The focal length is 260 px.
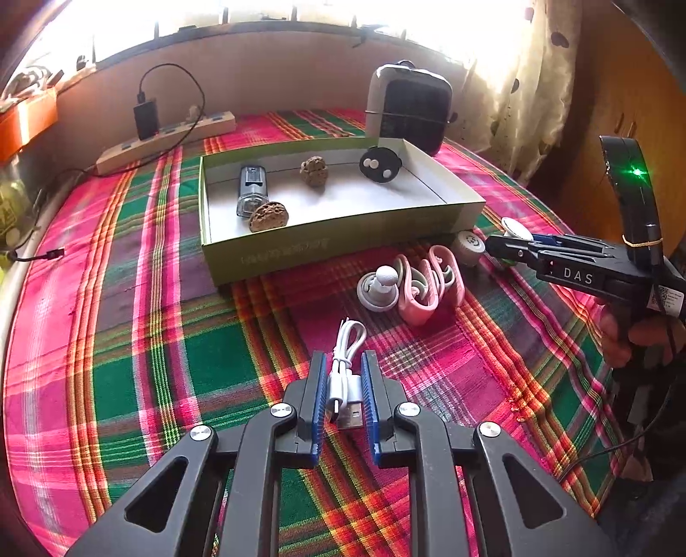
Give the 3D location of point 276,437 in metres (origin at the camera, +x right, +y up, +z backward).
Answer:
(-0.019, -0.043, -0.067)

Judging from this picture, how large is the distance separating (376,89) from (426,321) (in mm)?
291

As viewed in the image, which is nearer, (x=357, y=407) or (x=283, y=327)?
(x=357, y=407)

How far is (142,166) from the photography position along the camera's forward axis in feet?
0.890

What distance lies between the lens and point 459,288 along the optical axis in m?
0.165

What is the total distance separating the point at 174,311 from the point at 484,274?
0.770 feet

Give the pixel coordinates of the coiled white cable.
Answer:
(345, 368)

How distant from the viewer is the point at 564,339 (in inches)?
6.50

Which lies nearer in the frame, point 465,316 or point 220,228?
point 465,316

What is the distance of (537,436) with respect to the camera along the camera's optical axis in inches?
4.50

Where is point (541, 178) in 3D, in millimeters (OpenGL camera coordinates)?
(682, 388, -657)

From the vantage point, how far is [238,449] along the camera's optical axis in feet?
0.201

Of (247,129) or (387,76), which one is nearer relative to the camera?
(387,76)

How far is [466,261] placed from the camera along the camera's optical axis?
0.639ft

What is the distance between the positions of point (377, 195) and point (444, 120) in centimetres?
17.8

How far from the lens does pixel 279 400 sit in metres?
0.121

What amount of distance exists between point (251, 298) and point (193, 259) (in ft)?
0.202

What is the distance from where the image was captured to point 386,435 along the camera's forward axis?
6.9cm
